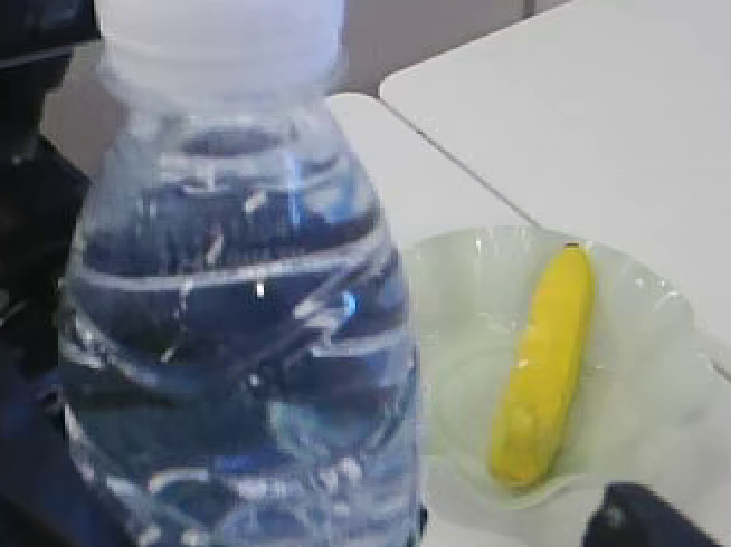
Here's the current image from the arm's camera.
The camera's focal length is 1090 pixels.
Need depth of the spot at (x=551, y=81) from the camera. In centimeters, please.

97.1 centimeters

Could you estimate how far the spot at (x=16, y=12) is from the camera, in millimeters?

235 millimeters

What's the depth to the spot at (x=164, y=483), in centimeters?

19.6 centimeters

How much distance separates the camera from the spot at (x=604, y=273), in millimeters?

711 millimeters

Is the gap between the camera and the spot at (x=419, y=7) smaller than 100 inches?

yes

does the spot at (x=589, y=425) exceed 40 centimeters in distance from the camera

yes

